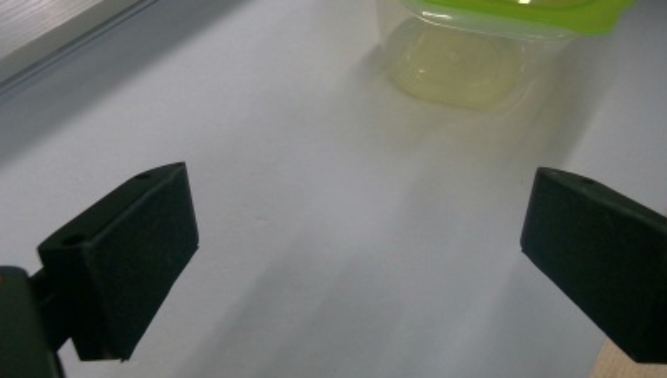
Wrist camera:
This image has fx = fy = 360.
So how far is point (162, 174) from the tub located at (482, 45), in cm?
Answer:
around 17.9 cm
